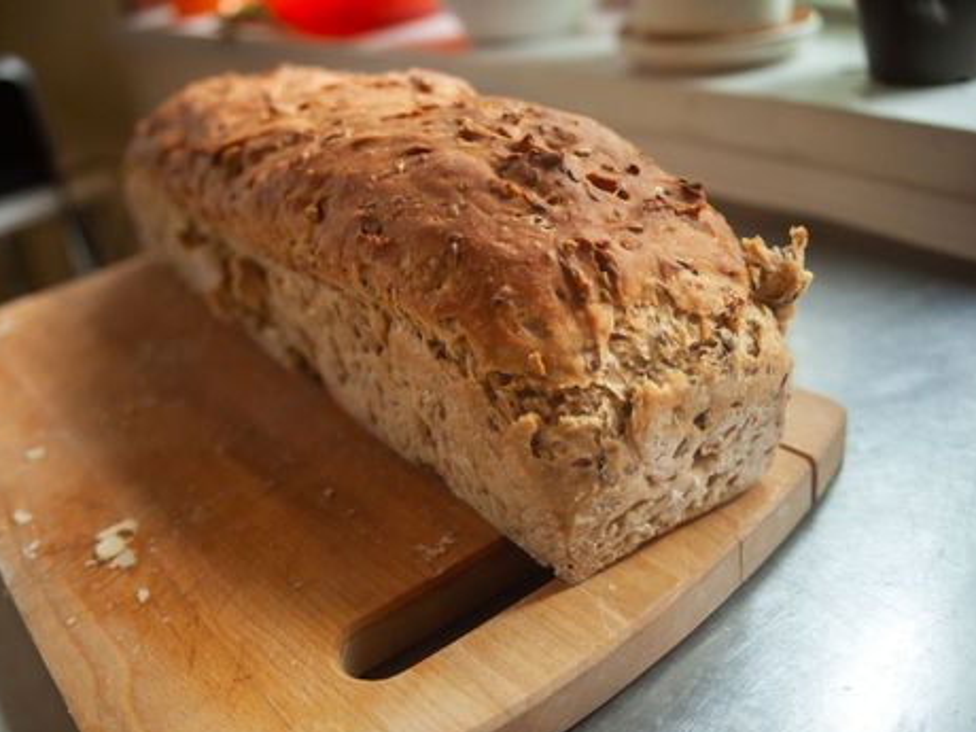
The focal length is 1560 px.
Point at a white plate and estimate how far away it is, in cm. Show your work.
Pixel: (720, 47)
Edges: (622, 56), (822, 26)
Size in pixels = √((822 - 622)² + (56 - 26)²) = 202 px
Real size ≈ 14.0 cm
Depth = focal length × real size / size in pixels = 1560 × 14.0 / 202 = 108.1 cm
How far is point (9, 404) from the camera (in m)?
0.974
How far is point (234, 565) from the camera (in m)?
0.789
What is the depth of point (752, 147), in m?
1.077
